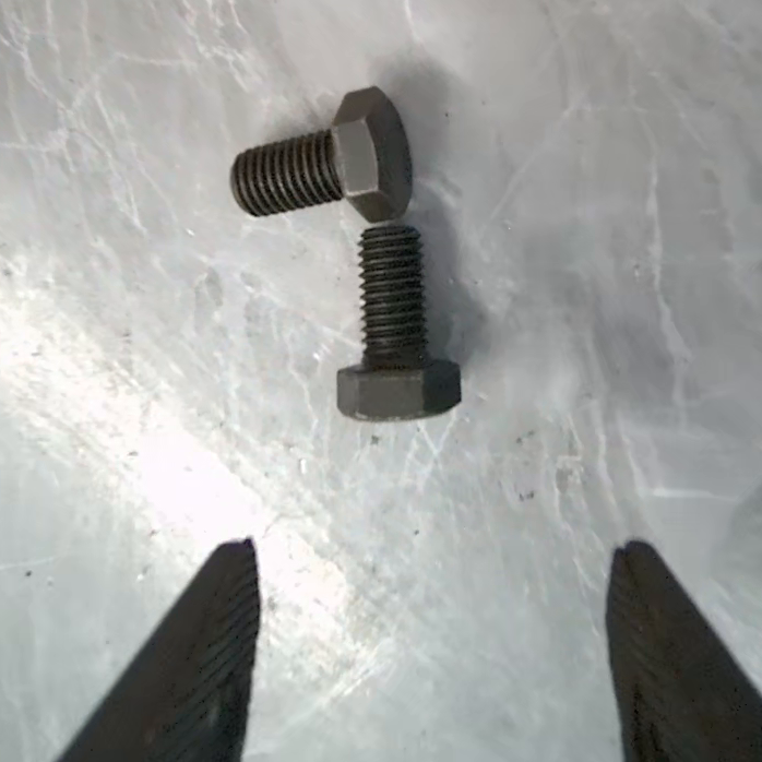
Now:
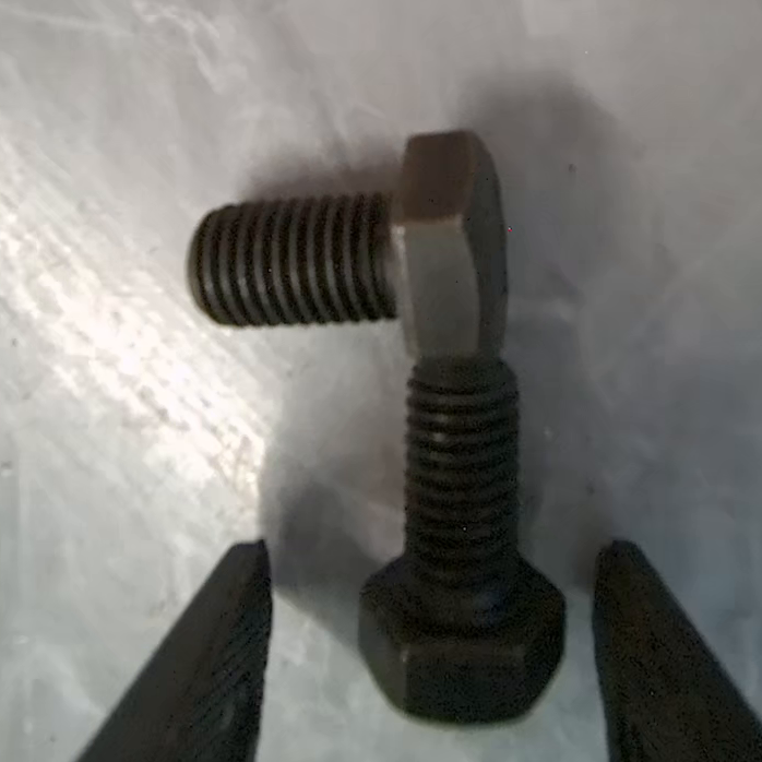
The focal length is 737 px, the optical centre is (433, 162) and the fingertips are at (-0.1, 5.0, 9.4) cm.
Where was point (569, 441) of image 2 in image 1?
[464, 286]
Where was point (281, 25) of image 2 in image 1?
[278, 51]
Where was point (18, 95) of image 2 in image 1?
[136, 105]
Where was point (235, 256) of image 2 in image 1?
[255, 171]
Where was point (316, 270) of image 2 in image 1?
[299, 174]
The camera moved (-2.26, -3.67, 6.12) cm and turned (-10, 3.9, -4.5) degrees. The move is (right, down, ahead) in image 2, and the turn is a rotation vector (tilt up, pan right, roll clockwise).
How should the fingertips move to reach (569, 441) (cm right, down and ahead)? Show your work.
Match in image 1: (464, 286)
Lens distortion: small
With the camera's turn undone = (464, 286) rotated by (10, -3.9, 4.5) degrees = (409, 156)
Disparity in y = 156 - 441 = -285 px
Pixels from centre = 156 - 162 = -6 px
Depth = (focal length * move down - pixels from centre * move ahead) / disparity = (737 * (-3.67) - (-6) * 6.12) / (-285) = (-2704.79 - (-36.72)) / (-285) = -2668.07 / (-285) = 9.4 cm
Right of the camera: about 1.7 cm
Down from the camera: about 3.3 cm
Offset = (right, down, depth) - fingertips = (1.7, 3.3, 9.4) - (-0.1, 5.0, 9.4) = (1.8, -1.7, 0.0) cm
If I closed now, would that point be between the fingertips? maybe
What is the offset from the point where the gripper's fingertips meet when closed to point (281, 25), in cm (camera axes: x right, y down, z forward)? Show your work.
Match in image 1: (278, 51)
Lens distortion: small
With the camera's turn undone = (278, 51) rotated by (10, -3.9, 4.5) degrees = (232, -103)
Disparity in y = -103 - 25 = -128 px
Pixels from centre = -103 - 162 = -265 px
Depth = (focal length * move down - pixels from centre * move ahead) / disparity = (737 * (-3.67) - (-265) * 6.12) / (-128) = (-2704.79 - (-1621.8)) / (-128) = -1082.99 / (-128) = 8.5 cm
Right of the camera = (x - centre x) * depth / focal length = (281 - 433) * 8.5 / 737 = -1.8 cm
Down from the camera = (y - centre y) * depth / focal length = (25 - 162) * 8.5 / 737 = -1.6 cm
Offset = (right, down, depth) - fingertips = (-1.8, -1.6, 8.5) - (-0.1, 5.0, 9.4) = (-1.7, -6.6, -0.9) cm
If I closed now, would that point be between the fingertips? no
